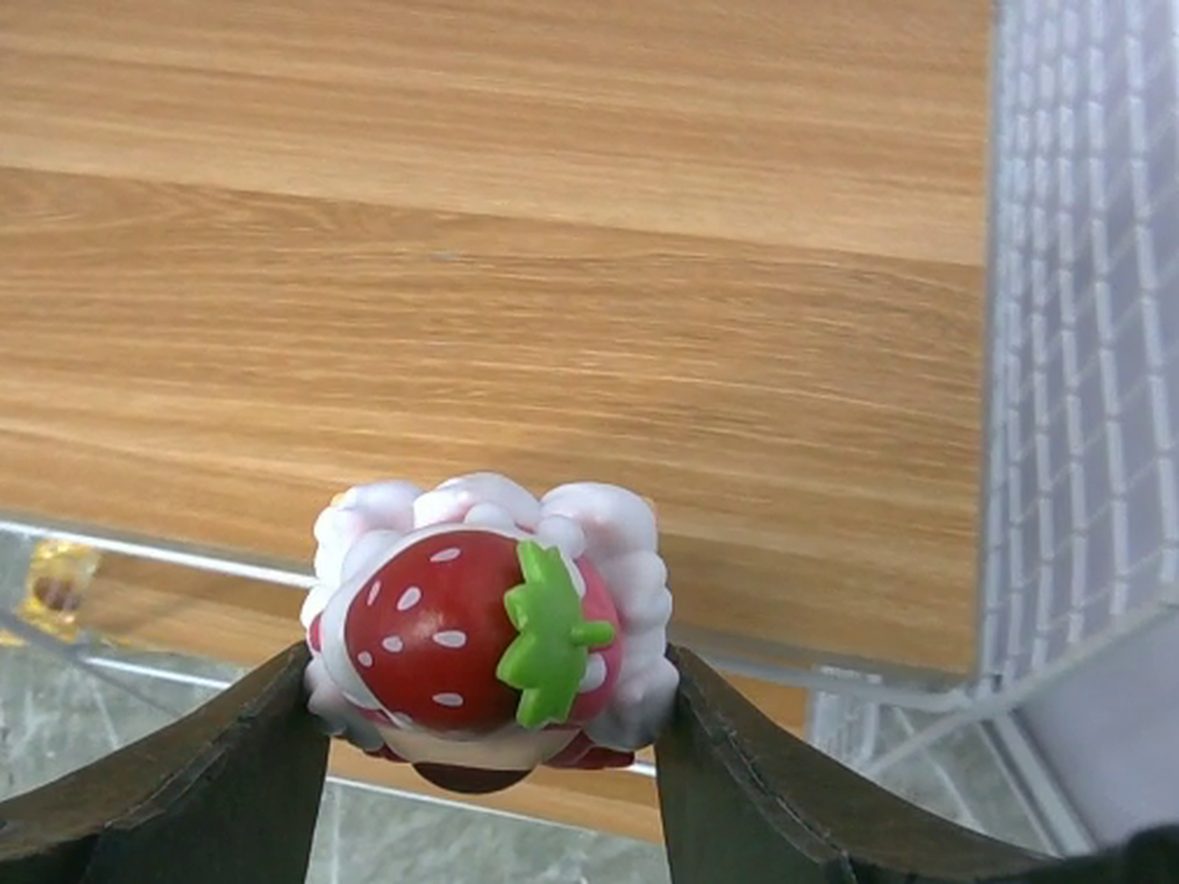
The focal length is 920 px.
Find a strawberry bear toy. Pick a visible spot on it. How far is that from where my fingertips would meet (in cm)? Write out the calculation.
Where the fingertips would meet: pixel (490, 667), depth ≈ 14.9 cm
Strawberry bear toy: pixel (487, 622), depth ≈ 11.2 cm
Ahead = object depth − fingertip depth = 11.2 − 14.9 = -3.7 cm
Right of the fingertips ≈ 0.1 cm
Down from the fingertips ≈ -1.0 cm
Distance = √(ahead² + right² + down²) = √((-3.7)² + 0.1² + (-1.0)²) = 3.8 cm
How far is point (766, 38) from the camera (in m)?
0.231
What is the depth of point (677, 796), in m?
0.120
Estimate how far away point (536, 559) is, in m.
0.114
